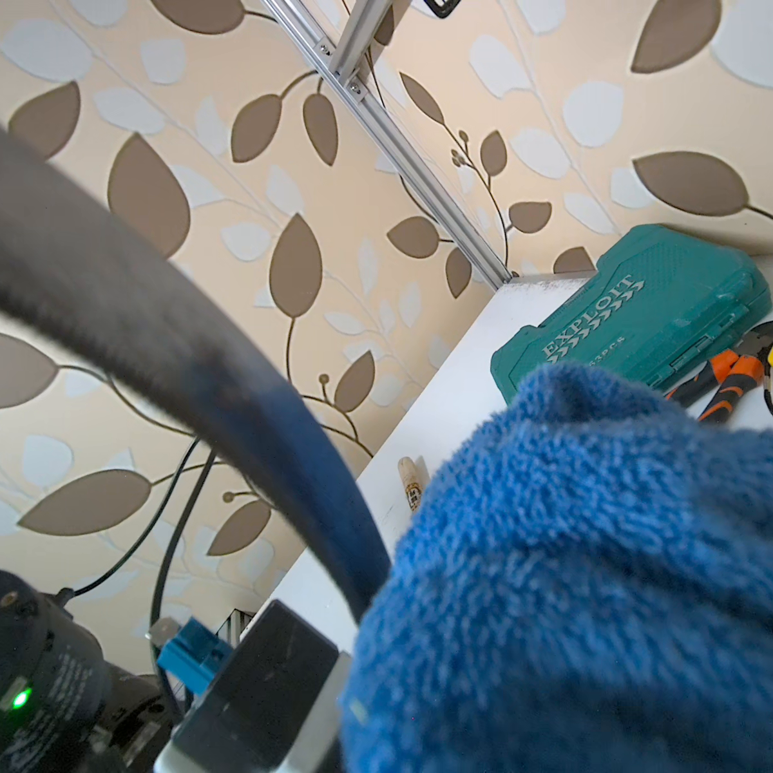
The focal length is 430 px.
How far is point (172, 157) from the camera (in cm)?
62.8
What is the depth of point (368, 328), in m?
0.79
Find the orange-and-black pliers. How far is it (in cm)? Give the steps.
Position in the image: (734, 368)
Opposite edges: (719, 353), (749, 390)
Size in pixels = sqrt((749 - 719)^2 + (390 - 353)^2) = 48 px
Physical size ≈ 3.6 cm
Depth = focal length * physical size / size in pixels = 430 * 3.6 / 48 = 32.2 cm
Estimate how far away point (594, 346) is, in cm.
41.9
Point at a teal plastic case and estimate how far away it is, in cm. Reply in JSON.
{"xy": [674, 299], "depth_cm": 38.2}
